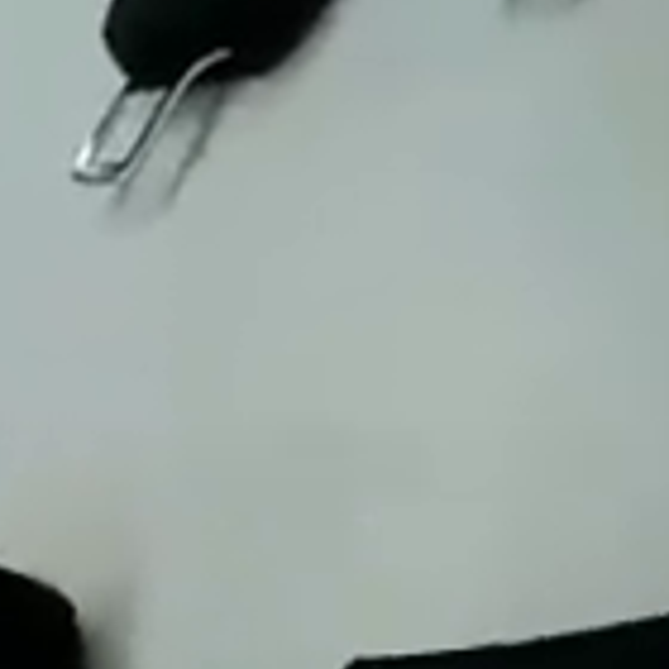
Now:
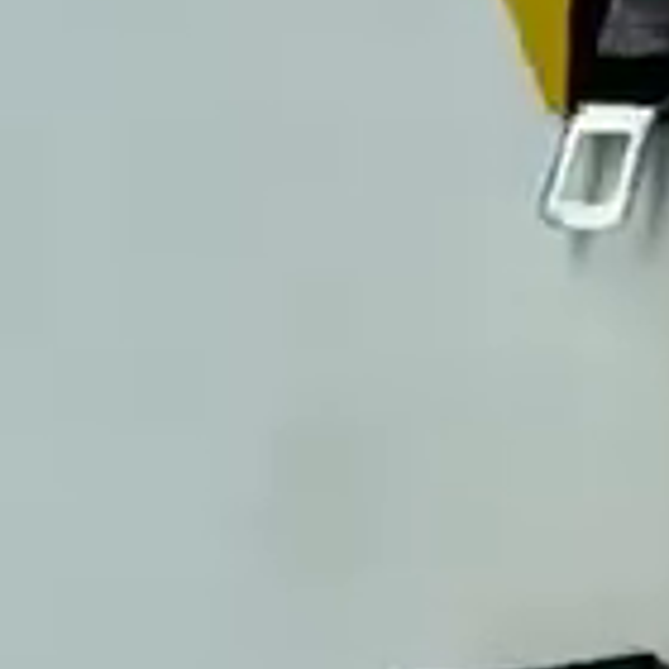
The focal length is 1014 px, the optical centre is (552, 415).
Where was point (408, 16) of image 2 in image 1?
[69, 2]
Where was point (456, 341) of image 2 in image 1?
[7, 283]
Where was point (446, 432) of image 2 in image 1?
out of view
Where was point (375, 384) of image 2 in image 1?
out of view
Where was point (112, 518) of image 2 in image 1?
out of view
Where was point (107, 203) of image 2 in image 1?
out of view
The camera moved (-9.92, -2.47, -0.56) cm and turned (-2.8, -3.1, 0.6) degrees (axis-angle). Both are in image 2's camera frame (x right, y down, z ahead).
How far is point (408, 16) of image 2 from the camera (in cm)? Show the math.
Same point in image 1: (69, 2)
Lens distortion: too large to triangulate
Depth by eye ≈ 29.0 cm
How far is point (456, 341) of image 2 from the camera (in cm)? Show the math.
Same point in image 1: (7, 283)
Lens distortion: too large to triangulate
Depth by eye ≈ 23.1 cm
